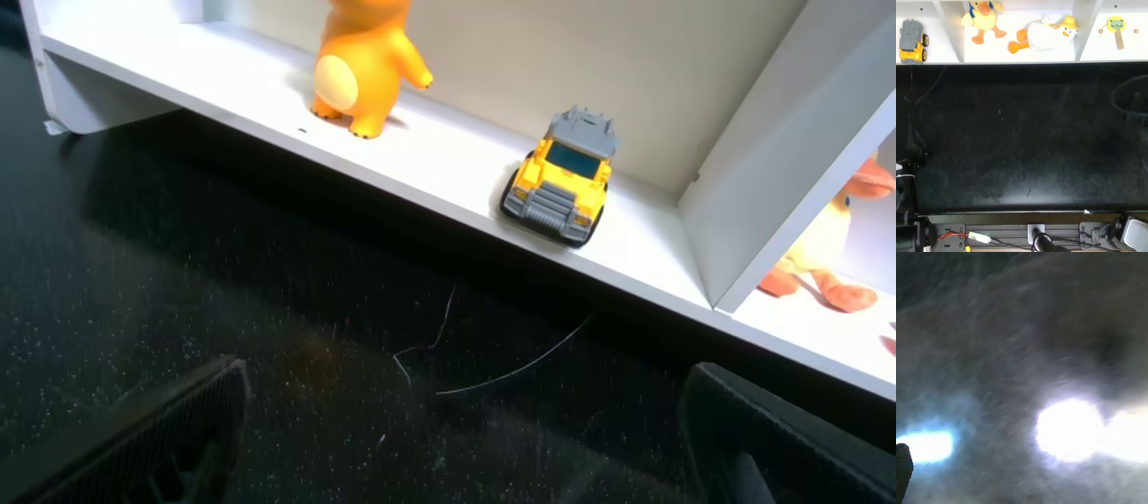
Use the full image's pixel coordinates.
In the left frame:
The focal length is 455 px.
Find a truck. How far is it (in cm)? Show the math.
Pixel: (563, 177)
Edge pixels: (530, 153), (607, 190)
Apparent size = √((607 - 530)² + (190 - 153)²) = 85 px
Physical size ≈ 5.4 cm
Distance = focal length · physical size / apparent size = 455 · 5.4 / 85 = 28.9 cm
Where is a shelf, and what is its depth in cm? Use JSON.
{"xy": [419, 189], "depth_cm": 31.1}
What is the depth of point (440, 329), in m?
0.34
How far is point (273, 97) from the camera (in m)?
0.37
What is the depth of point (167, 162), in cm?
42.3
